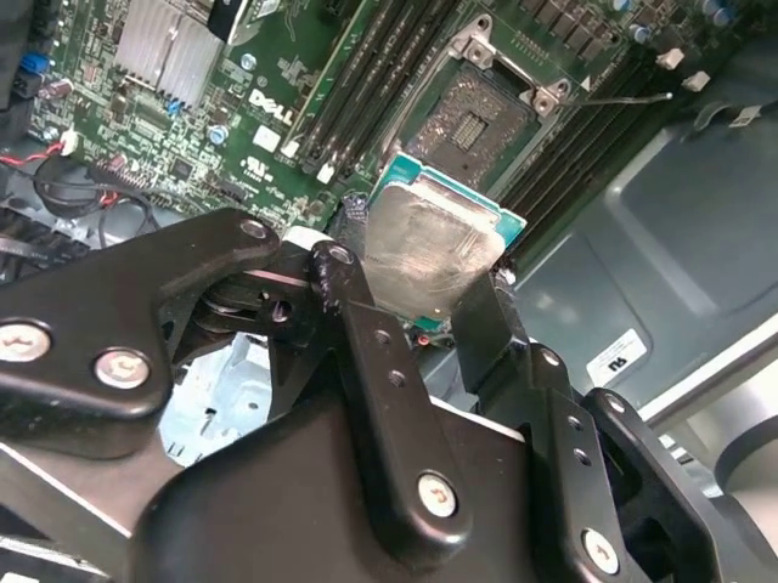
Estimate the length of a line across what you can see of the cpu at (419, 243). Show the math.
Actual span ≈ 4.0 cm
Edges: (366, 214), (478, 275)
Apparent span = √((478 - 366)² + (275 - 214)²) = 128 px
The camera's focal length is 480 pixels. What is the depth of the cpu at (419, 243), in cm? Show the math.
Depth = focal length × actual span / apparent span = 480 × 4.0 / 128 = 15.0 cm
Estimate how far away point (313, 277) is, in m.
0.11
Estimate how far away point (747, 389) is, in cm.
32.6
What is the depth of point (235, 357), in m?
0.28
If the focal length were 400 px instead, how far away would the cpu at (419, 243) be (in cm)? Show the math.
Depth = focal length × actual span / apparent span = 400 × 4.0 / 128 = 12.5 cm
